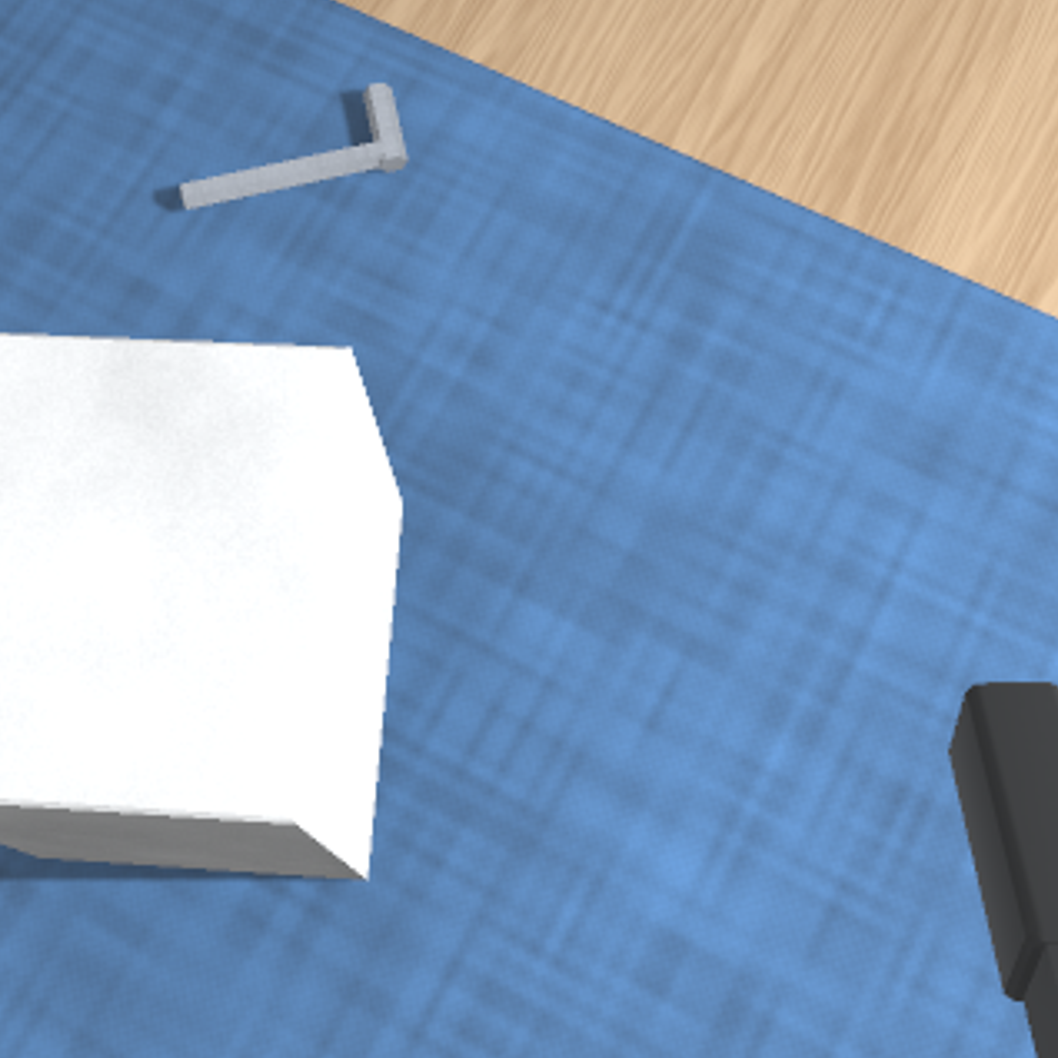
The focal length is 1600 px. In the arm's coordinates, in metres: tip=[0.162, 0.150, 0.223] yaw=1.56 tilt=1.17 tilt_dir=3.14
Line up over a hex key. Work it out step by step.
Hex key: pixel (314, 168)
Spot straight below the gripper: (521, 923)
Error right in the picture ~ -0.047 m
Error up in the picture ~ 0.171 m
Picture right, in the arm's axes = (cos(yaw), sin(yaw)) = (cos(1.56), sin(1.56)) = (0.011, 1.000)
Picture up, in the arm's axes = (-sin(yaw), cos(yaw)) = (-1.000, 0.011)
Move = error right * picture right + error up * picture up = -0.047 * (0.011, 1.000) + 0.171 * (-1.000, 0.011) = (-0.172, -0.045) m
Goal = tip + move = (0.162, 0.150) + (-0.172, -0.045) = (-0.010, 0.105) m
Distance to move = sqrt((-0.172)**2 + (-0.045)**2) = 0.178 m
Lined up before moving (within 0.02 m)? 0.178 >= 0.02, so no
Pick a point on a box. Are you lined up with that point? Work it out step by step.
Box: pixel (154, 607)
Spot straight below the gripper: (521, 923)
Error right in the picture ~ -0.055 m
Error up in the picture ~ 0.043 m
Picture right, in the arm's axes = (cos(yaw), sin(yaw)) = (cos(1.56), sin(1.56)) = (0.011, 1.000)
Picture up, in the arm's axes = (-sin(yaw), cos(yaw)) = (-1.000, 0.011)
Move = error right * picture right + error up * picture up = -0.055 * (0.011, 1.000) + 0.043 * (-1.000, 0.011) = (-0.044, -0.055) m
Goal = tip + move = (0.162, 0.150) + (-0.044, -0.055) = (0.118, 0.095) m
Distance to move = sqrt((-0.044)**2 + (-0.055)**2) = 0.070 m
Lined up (within 0.02 m)? 0.070 >= 0.02, so no
